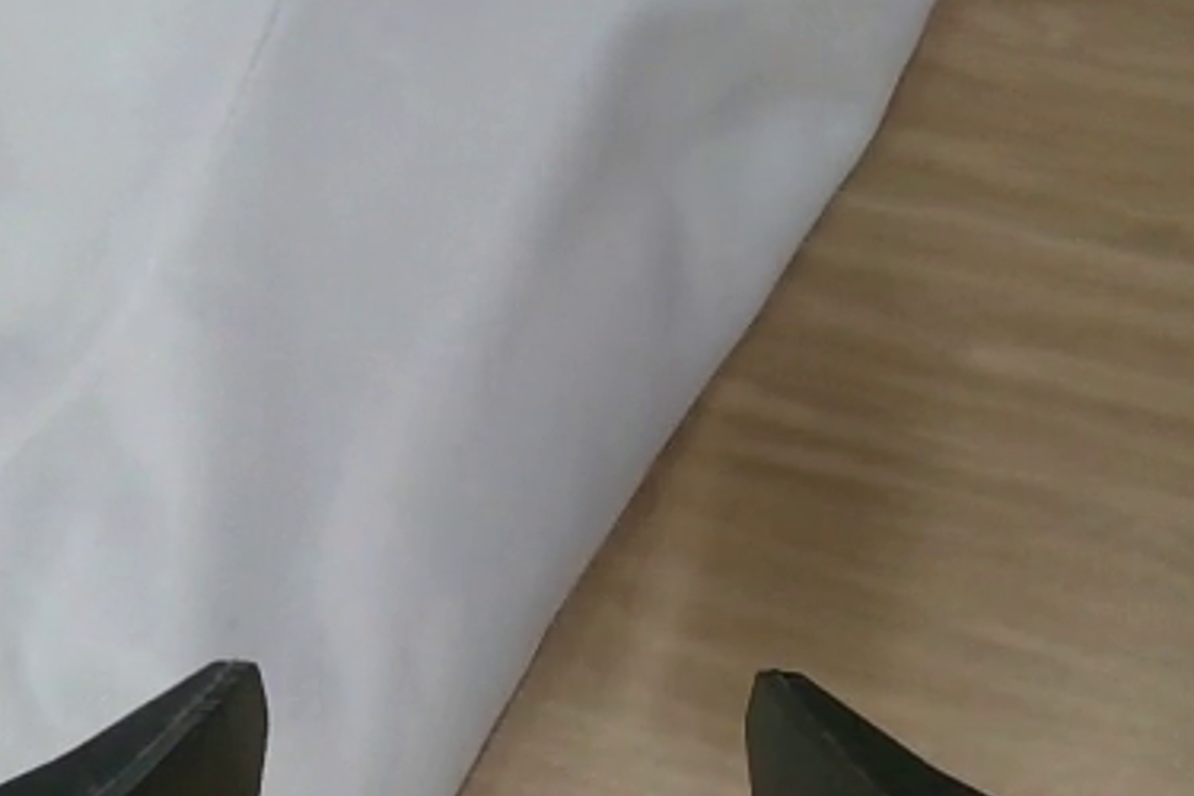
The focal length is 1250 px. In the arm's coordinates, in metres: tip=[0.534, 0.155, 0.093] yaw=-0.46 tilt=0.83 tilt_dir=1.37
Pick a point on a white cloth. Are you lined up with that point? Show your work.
White cloth: at (265, 189)
Spot straight below the gripper: (620, 616)
Gap right in the image ≈ -0.066 m
Gap up in the image ≈ 0.078 m
Image right, in the arm's axes = (cos(yaw), sin(yaw)) = (cos(-0.46), sin(-0.46)) = (0.896, -0.444)
Image up, in the arm's axes = (-sin(yaw), cos(yaw)) = (0.444, 0.896)
Move = gap right × image right + gap up × image up = -0.066 × (0.896, -0.444) + 0.078 × (0.444, 0.896) = (-0.025, 0.099) m
Target = tip + move = (0.534, 0.155) + (-0.025, 0.099) = (0.509, 0.254) m
Length of the move = √((-0.025)² + 0.099²) = 0.102 m
Lined up (within 0.02 m)? 0.102 ≥ 0.02, so no
